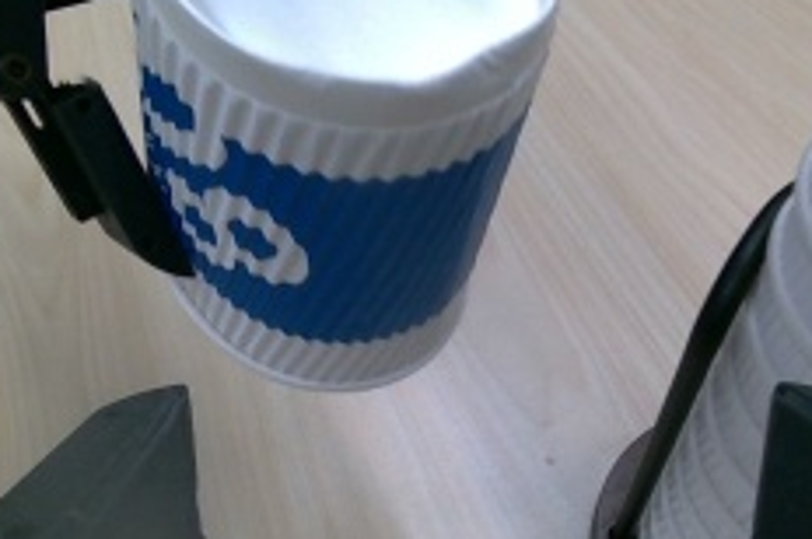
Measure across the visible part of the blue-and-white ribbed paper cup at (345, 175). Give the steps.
Actual span ≈ 6.0 cm
Endpoints: (152, 175), (502, 175)
Span in pixels = 502 - 152 = 350 px
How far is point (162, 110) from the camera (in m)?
0.114
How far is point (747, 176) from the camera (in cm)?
34.8
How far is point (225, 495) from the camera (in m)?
0.268
